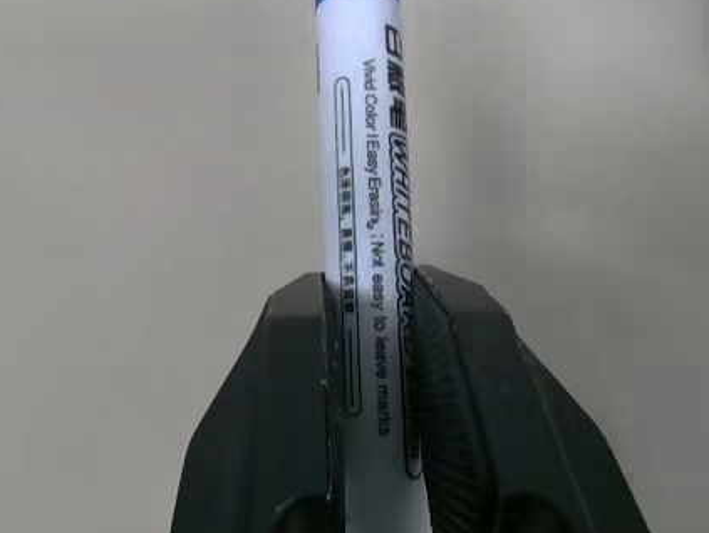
The range from the camera to the surface at column 547, row 424 is 6.6 centimetres.
The real-world distance between the surface at column 419, row 369 and the surface at column 501, row 393 is approximately 2.1 centimetres.
Seen from the camera, the blue-capped marker at column 362, row 165 lies at a depth of 9.0 centimetres.
The range from the camera to the surface at column 394, row 329 is 8.8 centimetres.
The camera's distance to the surface at column 396, row 44 comes out to 9.4 centimetres.
The camera sees the surface at column 501, row 393 at a depth of 6.7 centimetres.
Seen from the camera, the surface at column 419, row 369 lies at a depth of 8.7 centimetres.
Looking at the surface at column 352, row 284 and the surface at column 217, row 485, what sits nearer the lens is the surface at column 217, row 485.
